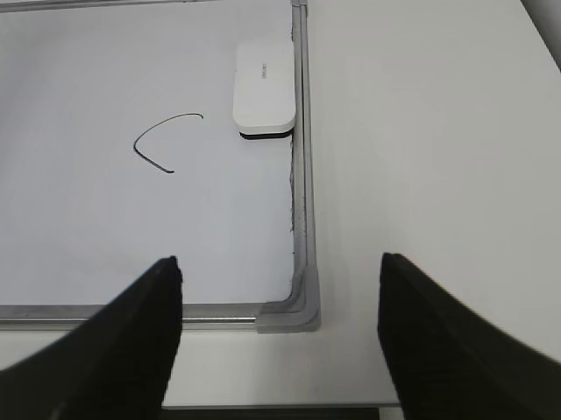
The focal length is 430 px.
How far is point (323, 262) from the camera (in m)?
0.356
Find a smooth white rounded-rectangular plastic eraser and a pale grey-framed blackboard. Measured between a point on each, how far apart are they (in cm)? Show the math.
Smooth white rounded-rectangular plastic eraser: at (264, 83), depth ≈ 46.0 cm
Pale grey-framed blackboard: at (302, 201), depth ≈ 38.1 cm
Difference in the image plane ≈ 13.1 cm
Depth difference = 46.0 − 38.1 = 7.9 cm
Straight-line distance = √(difference in the image plane² + depth difference²) = √(13.1² + 7.9²) = 15.3 cm
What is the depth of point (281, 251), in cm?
35.6
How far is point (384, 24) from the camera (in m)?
0.534
